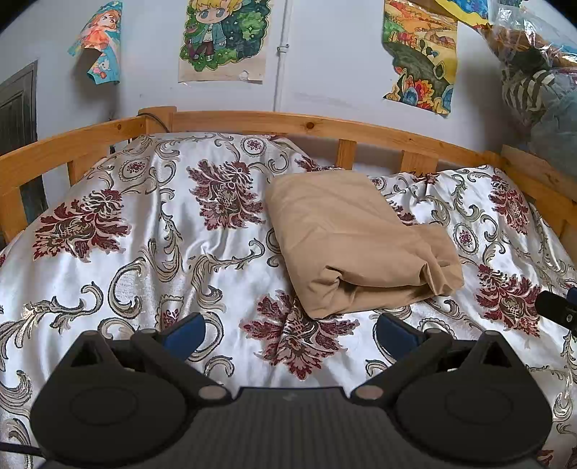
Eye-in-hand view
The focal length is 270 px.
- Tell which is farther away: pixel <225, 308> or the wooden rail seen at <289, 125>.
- The wooden rail seen at <289, 125>.
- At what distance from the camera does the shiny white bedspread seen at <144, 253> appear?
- 27.6 cm.
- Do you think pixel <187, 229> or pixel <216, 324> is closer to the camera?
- Pixel <216, 324>.
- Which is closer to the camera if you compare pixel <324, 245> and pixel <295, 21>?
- Pixel <324, 245>.
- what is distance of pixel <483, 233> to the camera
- 47.9 cm.
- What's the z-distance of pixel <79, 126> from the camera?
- 63.9 cm.
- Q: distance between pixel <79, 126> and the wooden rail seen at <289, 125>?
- 73.8 cm.
